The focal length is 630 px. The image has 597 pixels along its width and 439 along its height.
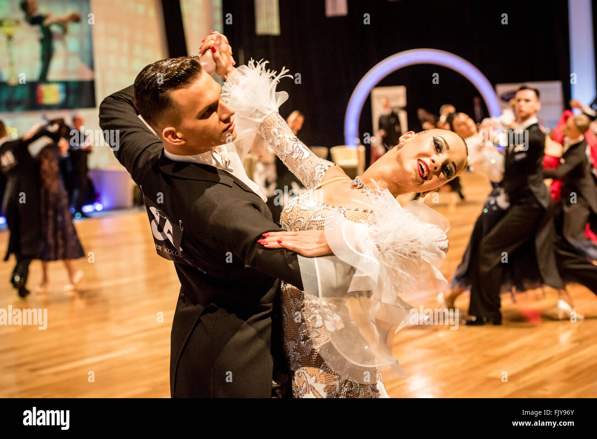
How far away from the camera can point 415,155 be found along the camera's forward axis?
1.65 meters

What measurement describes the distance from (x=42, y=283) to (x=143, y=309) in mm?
1464

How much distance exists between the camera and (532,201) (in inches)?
179

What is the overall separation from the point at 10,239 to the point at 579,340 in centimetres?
502

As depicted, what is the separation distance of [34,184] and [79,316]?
160 cm

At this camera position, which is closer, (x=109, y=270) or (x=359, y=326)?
(x=359, y=326)

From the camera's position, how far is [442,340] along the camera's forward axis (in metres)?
4.34

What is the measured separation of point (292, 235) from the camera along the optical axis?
1291mm

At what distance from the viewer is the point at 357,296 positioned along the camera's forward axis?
131cm

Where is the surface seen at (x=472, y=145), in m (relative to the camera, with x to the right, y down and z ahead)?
(1.29, -0.55, 4.62)

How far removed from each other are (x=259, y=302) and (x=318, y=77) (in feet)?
39.7

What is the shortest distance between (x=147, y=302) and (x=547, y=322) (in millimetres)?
3284

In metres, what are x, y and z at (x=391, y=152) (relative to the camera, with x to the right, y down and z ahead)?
(0.26, -0.19, 1.72)

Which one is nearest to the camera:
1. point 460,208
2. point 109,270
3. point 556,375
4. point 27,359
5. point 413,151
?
point 413,151

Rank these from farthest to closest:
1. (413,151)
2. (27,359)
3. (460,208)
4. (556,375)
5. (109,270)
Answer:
1. (460,208)
2. (109,270)
3. (27,359)
4. (556,375)
5. (413,151)

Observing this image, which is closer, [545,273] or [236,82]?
[236,82]

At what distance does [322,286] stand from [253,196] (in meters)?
0.30

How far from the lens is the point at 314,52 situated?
12977mm

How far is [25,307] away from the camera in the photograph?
5461 millimetres

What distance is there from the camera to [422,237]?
125 centimetres

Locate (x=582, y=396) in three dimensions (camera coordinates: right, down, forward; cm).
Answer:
(146, 91, 321)

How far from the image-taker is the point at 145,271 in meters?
6.80

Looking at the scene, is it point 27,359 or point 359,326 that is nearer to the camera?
point 359,326
